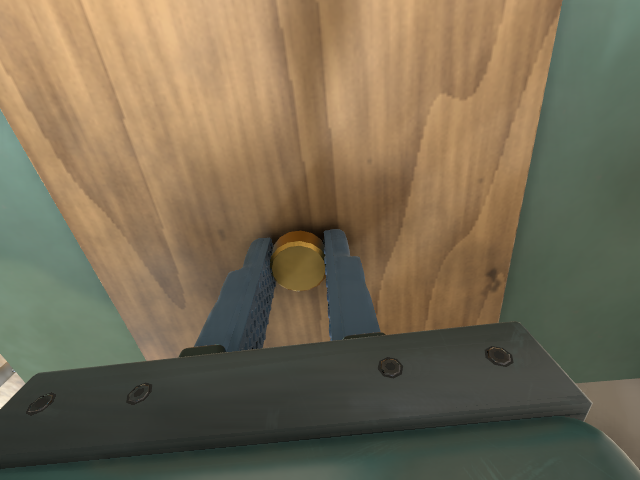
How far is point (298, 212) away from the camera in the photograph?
0.15 meters

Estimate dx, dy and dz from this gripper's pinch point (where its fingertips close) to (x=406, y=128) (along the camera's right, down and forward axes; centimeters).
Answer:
(4.9, -5.5, -2.3)

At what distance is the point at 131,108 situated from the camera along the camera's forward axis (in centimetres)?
12.3

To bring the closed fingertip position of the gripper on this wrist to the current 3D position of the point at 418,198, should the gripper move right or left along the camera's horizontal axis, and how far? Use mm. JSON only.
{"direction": "right", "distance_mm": 59}

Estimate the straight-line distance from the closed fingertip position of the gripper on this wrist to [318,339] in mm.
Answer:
68

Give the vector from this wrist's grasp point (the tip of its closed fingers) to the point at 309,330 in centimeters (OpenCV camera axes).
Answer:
(0.4, 5.1, 3.1)

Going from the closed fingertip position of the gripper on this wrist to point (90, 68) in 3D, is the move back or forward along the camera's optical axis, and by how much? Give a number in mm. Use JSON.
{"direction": "back", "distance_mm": 36}

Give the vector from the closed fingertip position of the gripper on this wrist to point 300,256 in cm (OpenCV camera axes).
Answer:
(0.1, 0.2, -2.0)

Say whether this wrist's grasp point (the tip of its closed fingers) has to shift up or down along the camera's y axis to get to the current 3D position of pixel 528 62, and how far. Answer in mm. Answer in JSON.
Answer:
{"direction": "up", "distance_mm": 78}

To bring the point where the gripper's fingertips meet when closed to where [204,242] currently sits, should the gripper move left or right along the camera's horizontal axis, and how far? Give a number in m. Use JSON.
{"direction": "left", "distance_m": 0.050}

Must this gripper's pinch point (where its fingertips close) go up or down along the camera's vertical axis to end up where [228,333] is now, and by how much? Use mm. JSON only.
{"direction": "down", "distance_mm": 23}

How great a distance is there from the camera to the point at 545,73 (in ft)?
0.40

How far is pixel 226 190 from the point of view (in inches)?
5.53

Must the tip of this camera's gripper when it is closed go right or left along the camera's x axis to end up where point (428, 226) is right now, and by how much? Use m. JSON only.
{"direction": "right", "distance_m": 0.067}

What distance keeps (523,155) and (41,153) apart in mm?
220

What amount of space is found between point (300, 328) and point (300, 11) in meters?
0.16

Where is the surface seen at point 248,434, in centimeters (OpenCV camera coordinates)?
(-1.2, 3.3, 4.9)

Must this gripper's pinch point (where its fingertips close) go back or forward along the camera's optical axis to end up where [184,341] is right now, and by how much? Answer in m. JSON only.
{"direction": "forward", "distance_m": 0.032}

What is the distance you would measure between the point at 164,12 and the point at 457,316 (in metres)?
0.21

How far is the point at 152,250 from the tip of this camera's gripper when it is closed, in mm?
79
